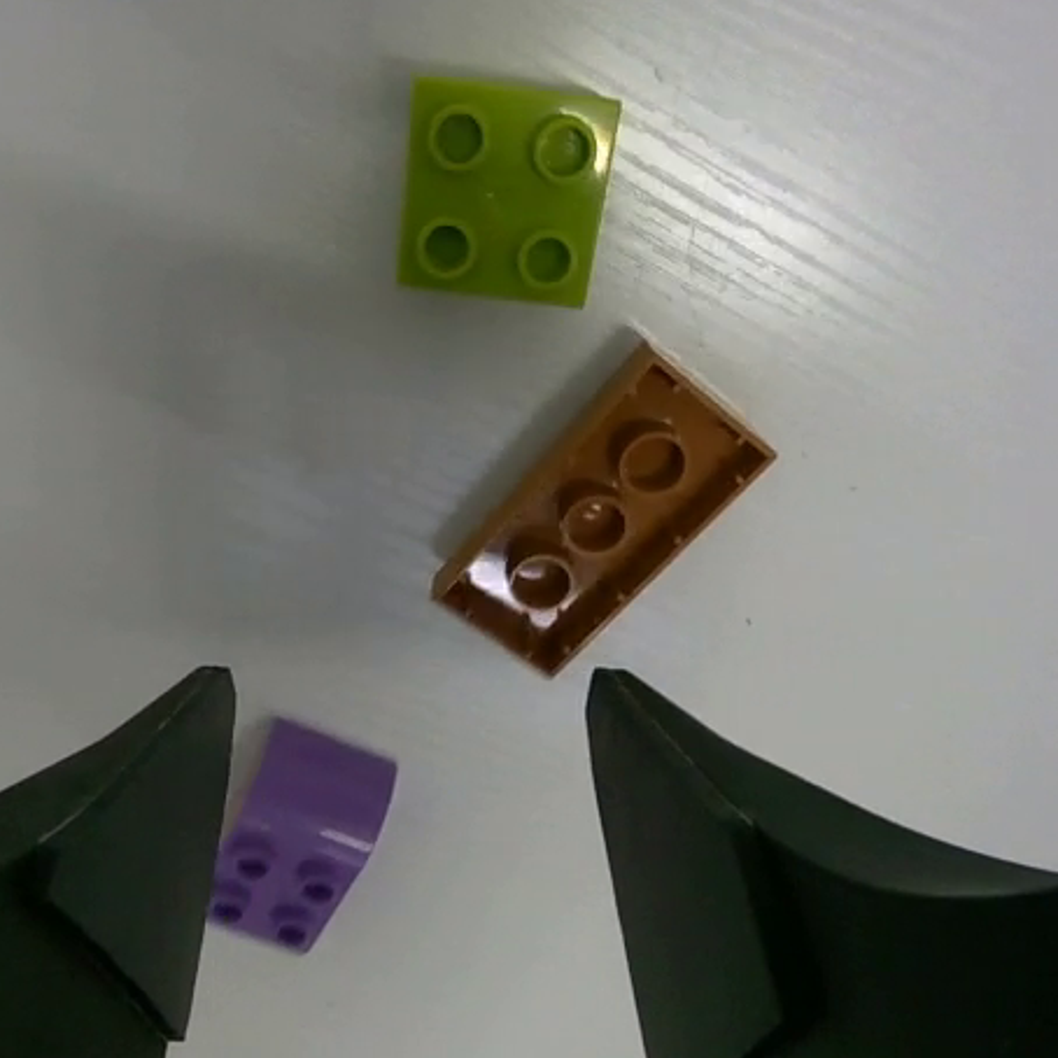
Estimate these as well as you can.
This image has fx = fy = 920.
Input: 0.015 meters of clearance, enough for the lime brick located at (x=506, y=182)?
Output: Nope
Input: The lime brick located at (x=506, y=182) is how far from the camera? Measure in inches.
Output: 5 inches
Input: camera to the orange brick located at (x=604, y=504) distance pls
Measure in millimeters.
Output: 175 millimeters
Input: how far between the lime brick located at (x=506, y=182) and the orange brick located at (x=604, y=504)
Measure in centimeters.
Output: 6 centimeters
